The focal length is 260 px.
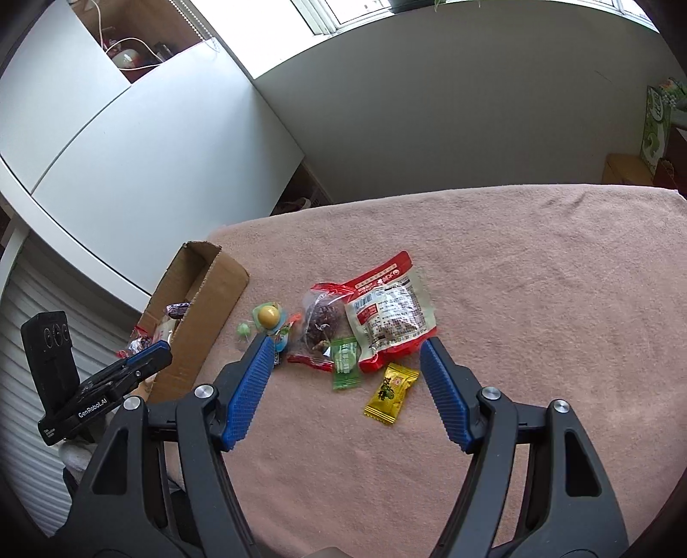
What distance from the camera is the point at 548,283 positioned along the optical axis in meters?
0.171

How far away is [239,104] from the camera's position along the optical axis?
22.86 inches

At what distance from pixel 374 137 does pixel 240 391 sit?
2.487 feet

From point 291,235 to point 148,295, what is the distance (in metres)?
0.327

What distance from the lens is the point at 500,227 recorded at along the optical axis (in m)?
0.220

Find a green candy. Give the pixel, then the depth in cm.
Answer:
[346, 363], 22.0 cm

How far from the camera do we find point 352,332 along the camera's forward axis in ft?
0.783

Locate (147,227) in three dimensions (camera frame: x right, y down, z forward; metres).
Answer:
(-0.390, -0.086, 0.410)

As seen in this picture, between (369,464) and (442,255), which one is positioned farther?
(442,255)

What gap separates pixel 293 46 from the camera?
0.716 meters

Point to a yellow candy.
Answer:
(390, 393)

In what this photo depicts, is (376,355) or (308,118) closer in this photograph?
(376,355)

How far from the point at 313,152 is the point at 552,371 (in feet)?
2.771

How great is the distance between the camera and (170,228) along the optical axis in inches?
18.02

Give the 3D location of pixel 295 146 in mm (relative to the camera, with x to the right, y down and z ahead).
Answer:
(-161, -403, 783)

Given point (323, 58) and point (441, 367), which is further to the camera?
point (323, 58)

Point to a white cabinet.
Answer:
[129,141]

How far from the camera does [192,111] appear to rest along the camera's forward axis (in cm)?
46.4

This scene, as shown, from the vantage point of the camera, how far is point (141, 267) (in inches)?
15.84

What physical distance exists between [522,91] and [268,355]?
72.4 cm
